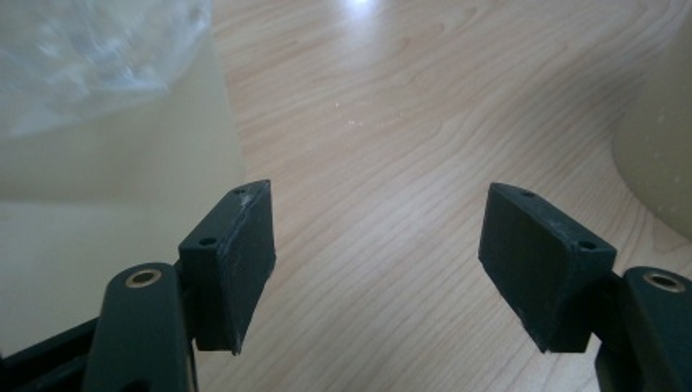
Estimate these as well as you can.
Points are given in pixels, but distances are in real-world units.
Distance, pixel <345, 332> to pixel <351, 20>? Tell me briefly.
The estimated distance from pixel <351, 20> to pixel <345, 332> is 28.1 centimetres.

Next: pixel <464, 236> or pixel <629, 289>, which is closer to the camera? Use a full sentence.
From the camera's viewpoint, the closer of pixel <464, 236> and pixel <629, 289> is pixel <629, 289>.

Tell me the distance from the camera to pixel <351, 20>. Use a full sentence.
From the viewpoint of this photo, pixel <351, 20> is 32.5 centimetres away.

